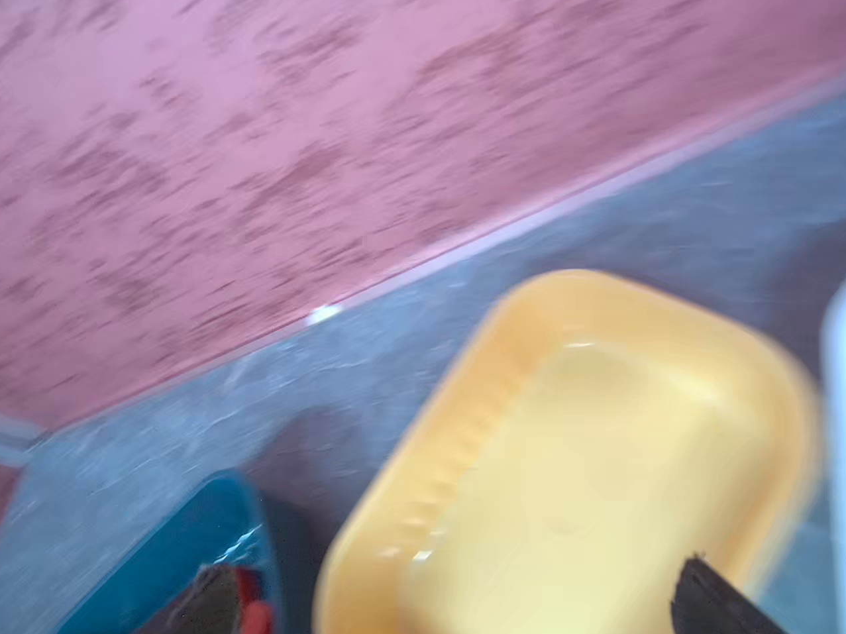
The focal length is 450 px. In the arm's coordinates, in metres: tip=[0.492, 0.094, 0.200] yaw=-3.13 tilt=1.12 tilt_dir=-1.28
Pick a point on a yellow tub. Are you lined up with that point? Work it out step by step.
Yellow tub: pixel (609, 444)
Going straight down, the gripper lands at: (625, 621)
Offset right in the picture ≈ 0.010 m, after correcting for the viewing angle (in raw pixels, the point is left of the landing spot)
Offset up in the picture ≈ 0.085 m
Picture right, in the arm's axes = (cos(yaw), sin(yaw)) = (cos(-3.13), sin(-3.13)) = (-1.000, -0.012)
Picture up, in the arm's axes = (-sin(yaw), cos(yaw)) = (0.012, -1.000)
Move = offset right · picture right + offset up · picture up = 0.010 · (-1.000, -0.012) + 0.085 · (0.012, -1.000) = (-0.009, -0.085) m
Goal = tip + move = (0.492, 0.094) + (-0.009, -0.085) = (0.483, 0.009) m
Distance to move = √((-0.009)² + (-0.085)²) = 0.085 m
Lined up (within 0.02 m)? 0.085 ≥ 0.02, so no
